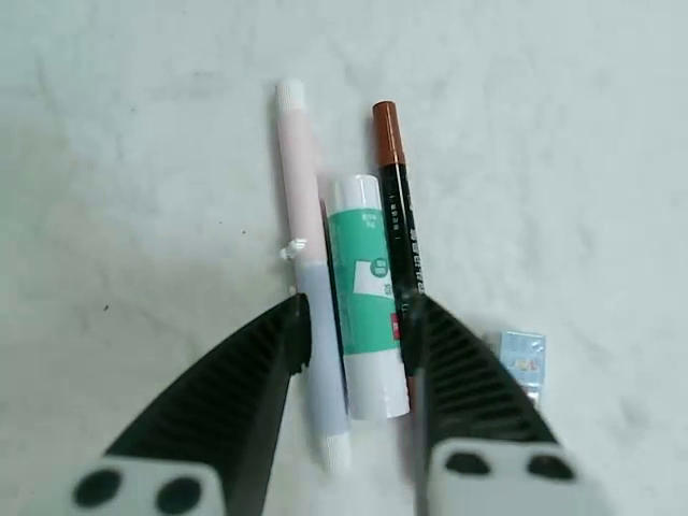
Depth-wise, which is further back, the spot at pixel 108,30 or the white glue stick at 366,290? the spot at pixel 108,30
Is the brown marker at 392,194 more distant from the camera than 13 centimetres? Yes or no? yes
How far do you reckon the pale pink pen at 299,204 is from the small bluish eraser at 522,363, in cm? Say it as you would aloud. ten centimetres
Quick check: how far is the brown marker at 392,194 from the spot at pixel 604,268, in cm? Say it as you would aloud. nine centimetres
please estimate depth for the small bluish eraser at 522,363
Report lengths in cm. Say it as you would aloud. seventeen centimetres
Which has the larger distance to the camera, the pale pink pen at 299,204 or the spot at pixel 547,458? the pale pink pen at 299,204
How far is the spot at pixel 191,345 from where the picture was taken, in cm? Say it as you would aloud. eighteen centimetres
